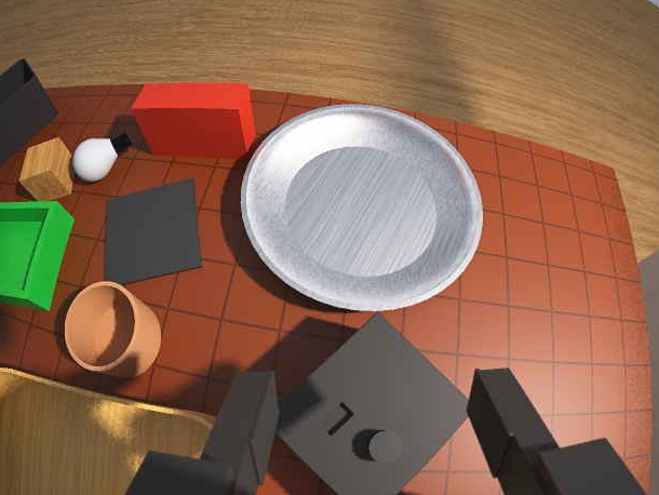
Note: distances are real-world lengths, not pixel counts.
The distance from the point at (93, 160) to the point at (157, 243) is 94 mm.
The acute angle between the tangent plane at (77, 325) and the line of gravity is 0°.
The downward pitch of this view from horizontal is 64°.
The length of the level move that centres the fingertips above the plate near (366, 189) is 146 mm.
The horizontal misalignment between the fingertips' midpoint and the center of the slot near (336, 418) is 12 mm.
